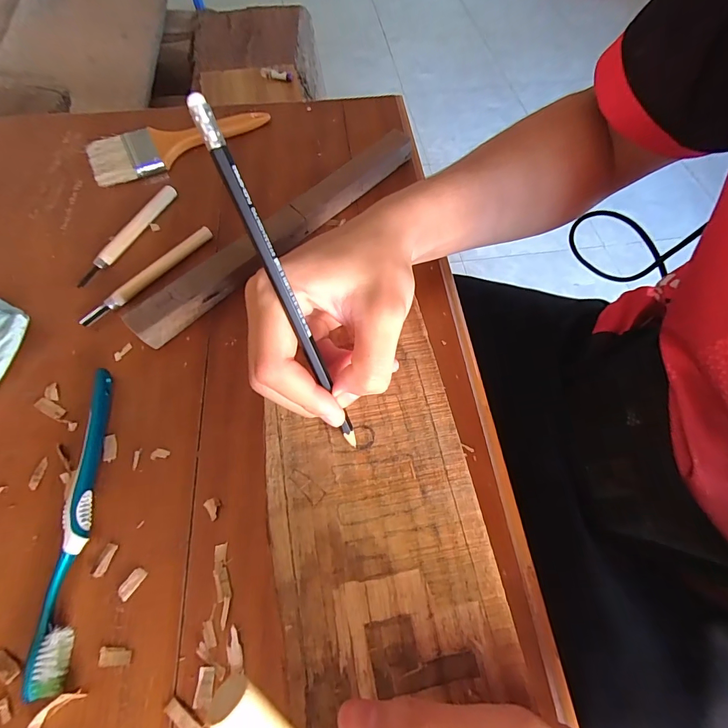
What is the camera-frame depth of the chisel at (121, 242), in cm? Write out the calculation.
Edges: (173, 187), (79, 287)
Real size across the line of sight ≈ 12.4 cm
Apparent size = sqrt((173 - 79)^2 + (287 - 187)^2) = 137 px
Focal length ≈ 380 px
Depth = focal length * real size / apparent size = 380 * 12.4 / 137 = 34.4 cm
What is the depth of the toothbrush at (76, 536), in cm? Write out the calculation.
Edges: (112, 376), (34, 702)
Real size across the line of sight ≈ 20.9 cm
Apparent size = sqrt((112 - 34)^2 + (702 - 376)^2) = 335 px
Depth = focal length * real size / apparent size = 380 * 20.9 / 335 = 23.7 cm
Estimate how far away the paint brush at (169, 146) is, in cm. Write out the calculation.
Edges: (88, 164), (271, 117)
Real size across the line of sight ≈ 20.1 cm
Apparent size = sqrt((271 - 88)^2 + (164 - 117)^2) = 189 px
Depth = focal length * real size / apparent size = 380 * 20.1 / 189 = 40.4 cm
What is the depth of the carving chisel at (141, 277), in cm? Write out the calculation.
Edges: (83, 325), (209, 230)
Real size across the line of sight ≈ 13.4 cm
Apparent size = sqrt((209 - 83)^2 + (325 - 230)^2) = 158 px
Depth = focal length * real size / apparent size = 380 * 13.4 / 158 = 32.2 cm
